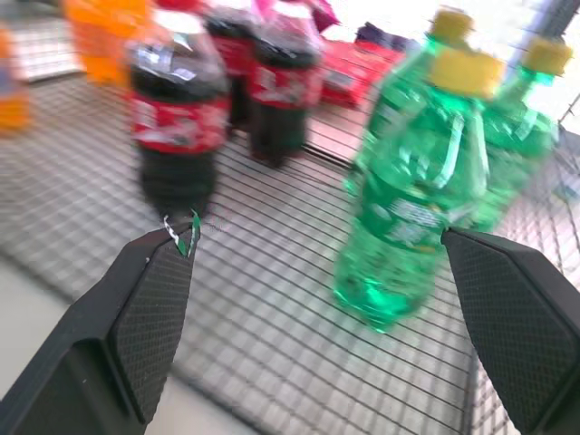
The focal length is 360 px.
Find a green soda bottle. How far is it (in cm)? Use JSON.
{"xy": [520, 133], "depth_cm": 23.4}
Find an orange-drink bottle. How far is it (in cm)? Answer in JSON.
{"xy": [14, 117], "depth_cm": 31.7}
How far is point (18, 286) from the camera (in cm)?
21.4
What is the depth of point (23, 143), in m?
0.327
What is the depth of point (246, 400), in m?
0.186
